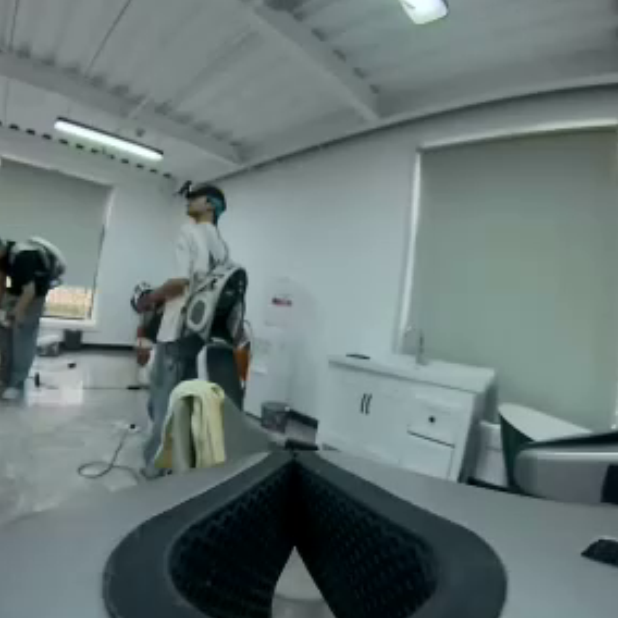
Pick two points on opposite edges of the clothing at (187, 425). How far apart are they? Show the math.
Real size ≈ 15.7 cm
Edges: (166, 425), (223, 425)
Size in the image = 223 - 166 = 57 px
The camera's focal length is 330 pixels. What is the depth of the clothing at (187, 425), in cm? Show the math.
Depth = focal length * real size / size in the image = 330 * 15.7 / 57 = 90.9 cm
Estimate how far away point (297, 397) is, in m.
2.906
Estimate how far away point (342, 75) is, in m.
2.044
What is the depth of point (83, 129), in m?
2.652
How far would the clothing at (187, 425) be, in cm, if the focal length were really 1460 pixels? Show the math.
Depth = focal length * real size / size in the image = 1460 * 15.7 / 57 = 402.1 cm
